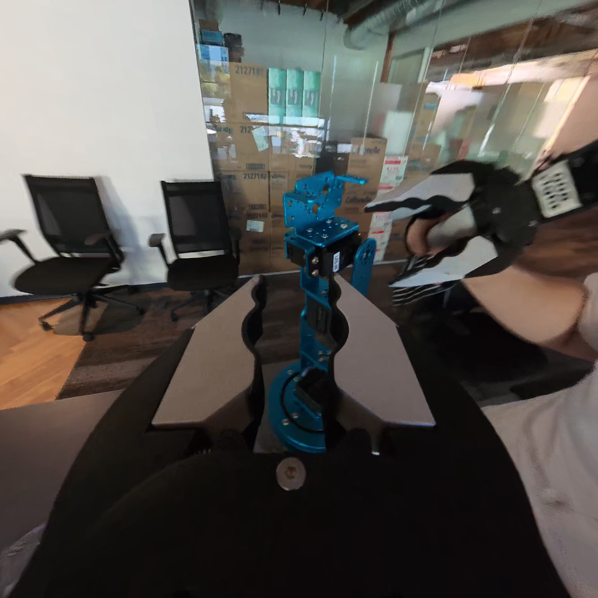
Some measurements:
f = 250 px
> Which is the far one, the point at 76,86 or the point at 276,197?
The point at 276,197
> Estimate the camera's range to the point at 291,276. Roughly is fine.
2.8 m
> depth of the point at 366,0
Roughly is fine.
3.2 m
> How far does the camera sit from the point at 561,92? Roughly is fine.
2.5 m
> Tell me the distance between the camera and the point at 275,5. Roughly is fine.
3.5 m
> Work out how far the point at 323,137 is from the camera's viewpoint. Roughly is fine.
2.2 m
